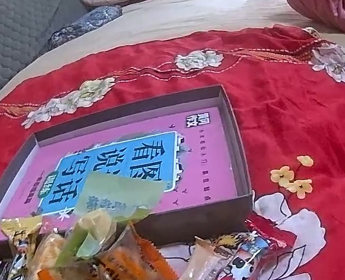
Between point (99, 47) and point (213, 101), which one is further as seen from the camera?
point (99, 47)

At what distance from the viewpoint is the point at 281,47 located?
0.523 meters

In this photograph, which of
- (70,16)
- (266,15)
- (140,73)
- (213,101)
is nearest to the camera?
(213,101)

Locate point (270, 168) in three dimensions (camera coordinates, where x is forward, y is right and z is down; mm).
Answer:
(277, 95, 27)

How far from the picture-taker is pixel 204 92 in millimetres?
405

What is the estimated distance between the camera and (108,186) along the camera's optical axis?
244 mm

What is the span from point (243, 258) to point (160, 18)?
3.594 ft

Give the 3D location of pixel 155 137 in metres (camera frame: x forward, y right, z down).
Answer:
(0.377, -0.021, -0.003)

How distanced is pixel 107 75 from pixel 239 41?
28.3 centimetres

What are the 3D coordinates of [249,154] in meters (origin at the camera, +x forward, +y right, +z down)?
(0.303, 0.080, 0.014)

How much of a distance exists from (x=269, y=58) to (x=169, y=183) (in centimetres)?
34.2

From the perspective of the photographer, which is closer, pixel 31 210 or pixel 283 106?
pixel 31 210

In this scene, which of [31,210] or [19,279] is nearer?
[19,279]

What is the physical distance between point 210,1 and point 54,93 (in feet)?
2.967

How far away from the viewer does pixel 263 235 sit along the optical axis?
7.30 inches

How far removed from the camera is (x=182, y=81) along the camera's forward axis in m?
0.491

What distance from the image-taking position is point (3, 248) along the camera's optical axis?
24.6cm

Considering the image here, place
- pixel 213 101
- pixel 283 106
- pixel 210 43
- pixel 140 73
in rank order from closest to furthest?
pixel 283 106 < pixel 213 101 < pixel 140 73 < pixel 210 43

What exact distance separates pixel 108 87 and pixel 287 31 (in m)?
0.363

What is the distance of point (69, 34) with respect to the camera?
4.132ft

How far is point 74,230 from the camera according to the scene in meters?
0.198

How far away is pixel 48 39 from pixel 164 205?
134.1cm

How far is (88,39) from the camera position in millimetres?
1103
